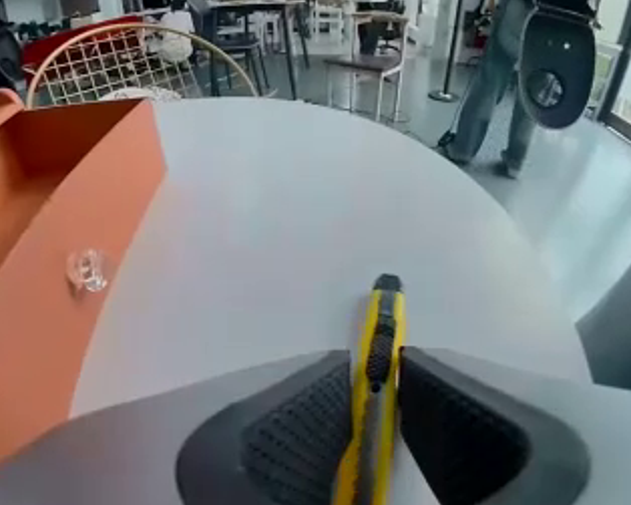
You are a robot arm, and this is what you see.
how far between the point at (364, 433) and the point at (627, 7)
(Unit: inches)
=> 148.3
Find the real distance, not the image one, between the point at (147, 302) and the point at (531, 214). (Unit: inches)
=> 63.6
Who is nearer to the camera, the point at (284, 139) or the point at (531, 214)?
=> point at (284, 139)
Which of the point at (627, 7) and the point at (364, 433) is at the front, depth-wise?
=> point at (364, 433)
